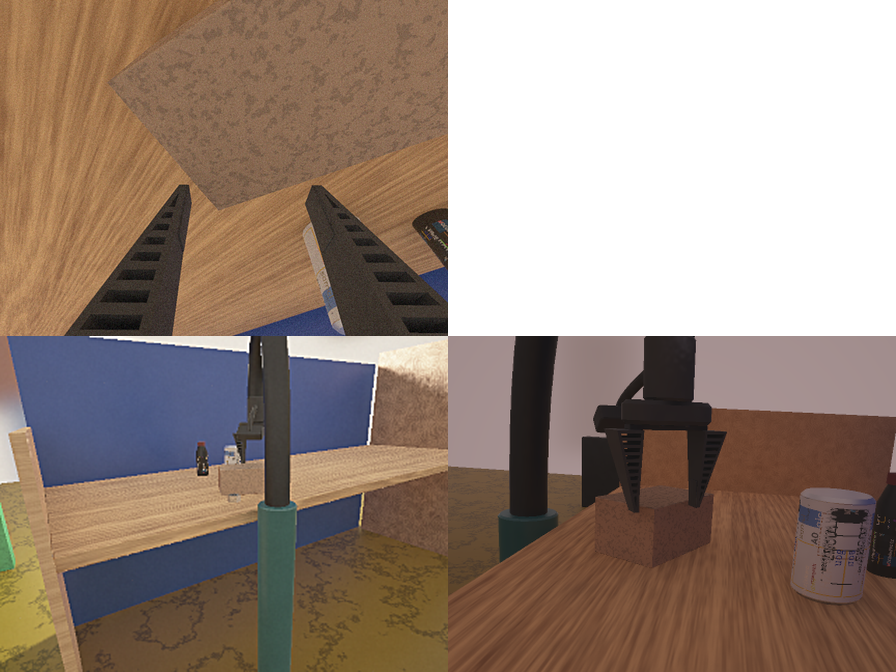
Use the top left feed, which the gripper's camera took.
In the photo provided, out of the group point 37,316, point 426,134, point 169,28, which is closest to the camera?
point 426,134

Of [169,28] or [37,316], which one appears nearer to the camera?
[169,28]

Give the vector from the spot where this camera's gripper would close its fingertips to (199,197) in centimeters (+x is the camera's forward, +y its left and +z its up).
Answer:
(10.7, 4.5, -1.7)

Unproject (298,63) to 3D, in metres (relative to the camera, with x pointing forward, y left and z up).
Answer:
(0.081, -0.028, 0.040)

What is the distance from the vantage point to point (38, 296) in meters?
0.444

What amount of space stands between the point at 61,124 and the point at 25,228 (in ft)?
0.656

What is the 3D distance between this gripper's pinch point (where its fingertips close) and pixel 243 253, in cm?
22.7

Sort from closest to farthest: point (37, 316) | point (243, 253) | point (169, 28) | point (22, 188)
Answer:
point (169, 28), point (22, 188), point (243, 253), point (37, 316)

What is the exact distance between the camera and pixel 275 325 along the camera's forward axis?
0.619 metres

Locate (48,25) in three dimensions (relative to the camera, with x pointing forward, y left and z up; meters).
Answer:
(0.133, 0.111, 0.090)

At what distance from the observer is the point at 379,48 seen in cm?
7.7

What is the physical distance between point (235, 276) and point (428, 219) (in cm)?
29.6

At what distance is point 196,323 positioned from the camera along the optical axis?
0.590 meters

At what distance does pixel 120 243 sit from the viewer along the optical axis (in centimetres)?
30.7

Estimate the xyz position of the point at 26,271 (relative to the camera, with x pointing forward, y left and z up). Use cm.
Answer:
(36.4, 34.2, -17.9)

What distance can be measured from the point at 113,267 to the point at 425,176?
451 millimetres

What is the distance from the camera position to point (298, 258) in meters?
0.340

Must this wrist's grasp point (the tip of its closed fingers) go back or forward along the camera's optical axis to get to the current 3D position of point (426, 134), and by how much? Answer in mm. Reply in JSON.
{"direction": "back", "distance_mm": 33}

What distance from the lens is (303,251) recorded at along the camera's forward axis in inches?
12.80

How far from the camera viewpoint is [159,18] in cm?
13.1

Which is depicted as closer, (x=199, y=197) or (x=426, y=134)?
(x=426, y=134)

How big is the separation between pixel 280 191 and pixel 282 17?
187 millimetres

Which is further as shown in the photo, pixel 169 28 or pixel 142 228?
pixel 142 228

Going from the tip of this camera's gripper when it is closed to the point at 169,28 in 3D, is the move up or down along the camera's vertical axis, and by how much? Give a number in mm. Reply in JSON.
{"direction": "up", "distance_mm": 106}

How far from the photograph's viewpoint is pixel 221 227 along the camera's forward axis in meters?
0.280

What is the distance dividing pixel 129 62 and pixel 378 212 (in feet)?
1.023

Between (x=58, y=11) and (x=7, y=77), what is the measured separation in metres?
0.070
